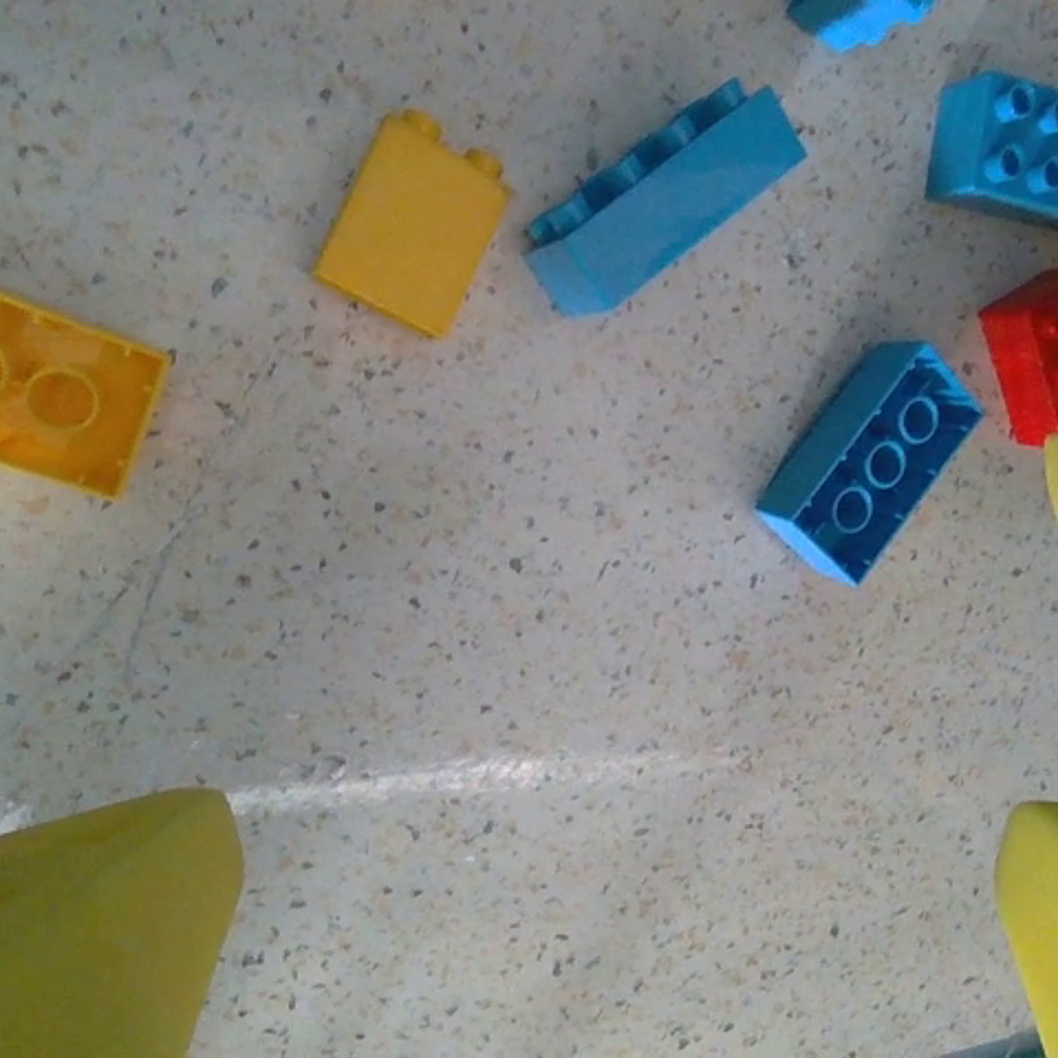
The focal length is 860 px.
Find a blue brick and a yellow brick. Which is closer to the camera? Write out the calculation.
Blue brick: pixel (869, 461), depth ≈ 23.5 cm
Yellow brick: pixel (411, 221), depth ≈ 18.9 cm
Depths: 18.9 < 23.5
Answer: yellow brick
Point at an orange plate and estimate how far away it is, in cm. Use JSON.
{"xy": [9, 406], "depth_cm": 16.5}
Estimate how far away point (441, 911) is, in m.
0.238
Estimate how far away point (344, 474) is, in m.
0.208
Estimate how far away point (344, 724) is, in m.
0.219
